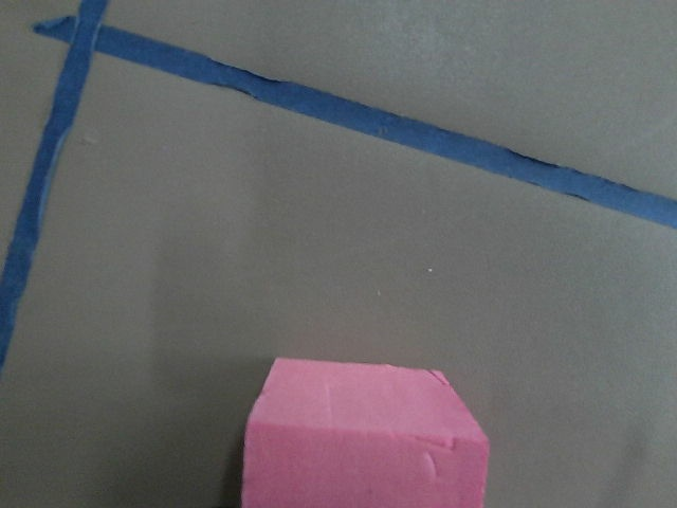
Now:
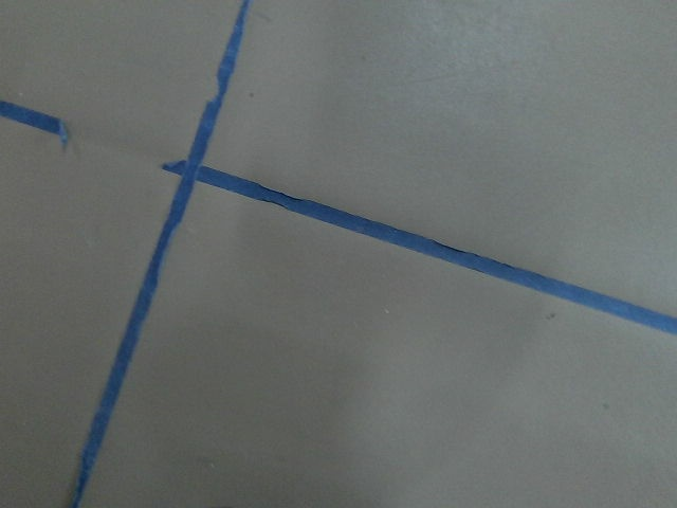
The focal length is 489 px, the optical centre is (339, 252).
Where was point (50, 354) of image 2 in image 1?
out of view
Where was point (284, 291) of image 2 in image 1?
[256, 240]
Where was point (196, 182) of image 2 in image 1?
[95, 54]
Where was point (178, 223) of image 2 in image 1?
[68, 128]
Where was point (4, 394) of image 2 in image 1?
out of view
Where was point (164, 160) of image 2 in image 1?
[36, 17]
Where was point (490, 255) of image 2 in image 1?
[599, 172]
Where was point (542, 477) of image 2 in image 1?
out of view
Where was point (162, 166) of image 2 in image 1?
[33, 27]
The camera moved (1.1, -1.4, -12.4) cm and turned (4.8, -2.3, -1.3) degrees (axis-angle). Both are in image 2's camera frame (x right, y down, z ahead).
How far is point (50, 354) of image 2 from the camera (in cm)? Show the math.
Same point in image 1: out of view, so can't triangulate
Depth by eye ≈ 31.1 cm
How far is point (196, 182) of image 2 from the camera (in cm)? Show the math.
Same point in image 1: (95, 54)
Lens distortion: small
Without the rotation = (95, 54) rotated by (-4.8, 2.3, 1.3) degrees = (130, 98)
Shift in y = 98 − 182 = -84 px
Pixels from centre = 98 − 252 = -154 px
Depth = (focal length × move down − pixels from centre × move ahead) ÷ shift = (489 × (-1.4) − (-154) × (-12.4)) ÷ (-84) = (-684.6 − 1909.6) ÷ (-84) = -2594.2 ÷ (-84) = 30.9 cm
